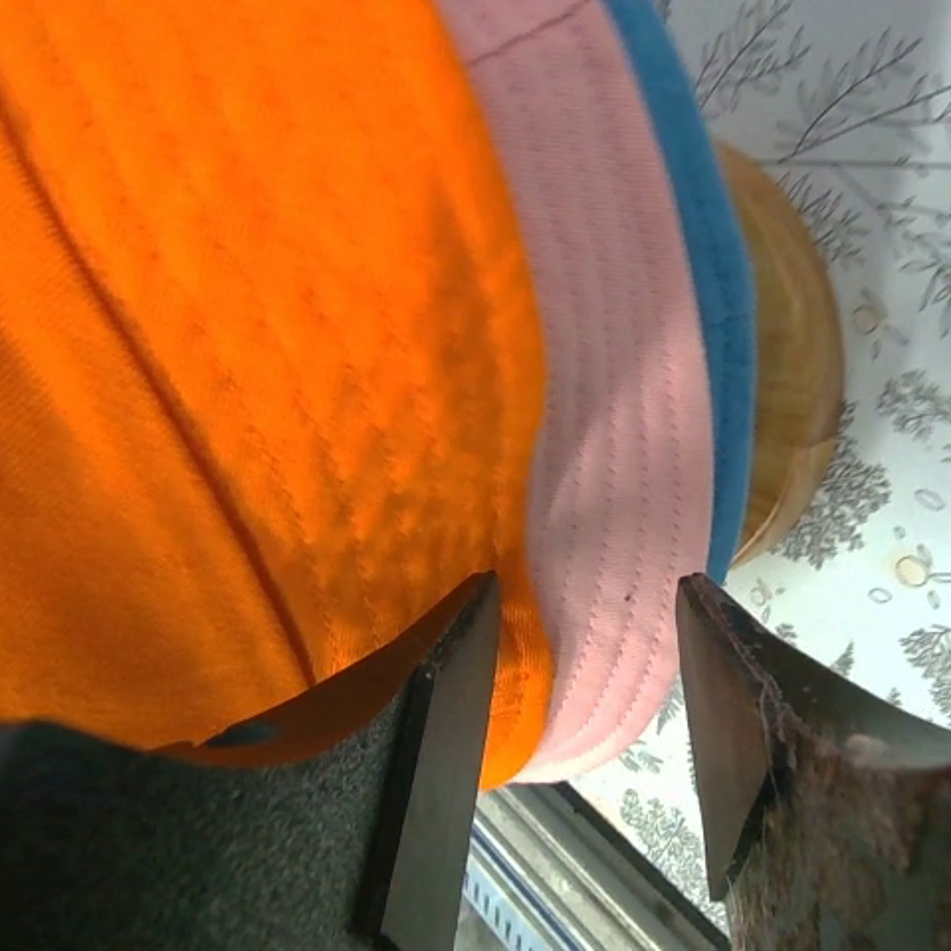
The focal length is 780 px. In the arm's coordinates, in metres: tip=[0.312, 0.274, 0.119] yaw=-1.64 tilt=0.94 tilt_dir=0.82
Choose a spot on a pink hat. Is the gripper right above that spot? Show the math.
Pink hat: pixel (621, 476)
Spot straight below the gripper: (596, 577)
Error right in the picture: about 0.003 m
Error up in the picture: about 0.021 m
Picture right, in the arm's axes = (cos(yaw), sin(yaw)) = (cos(-1.64), sin(-1.64)) = (-0.069, -0.998)
Picture up, in the arm's axes = (-sin(yaw), cos(yaw)) = (0.998, -0.069)
Move = error right * picture right + error up * picture up = 0.003 * (-0.069, -0.998) + 0.021 * (0.998, -0.069) = (0.021, -0.004) m
New position = tip + move = (0.312, 0.274) + (0.021, -0.004) = (0.333, 0.270) m
Length of the move = sqrt(0.021^2 + (-0.004)^2) = 0.021 m
Lined up (within 0.02 m)? 0.021 >= 0.02, so no
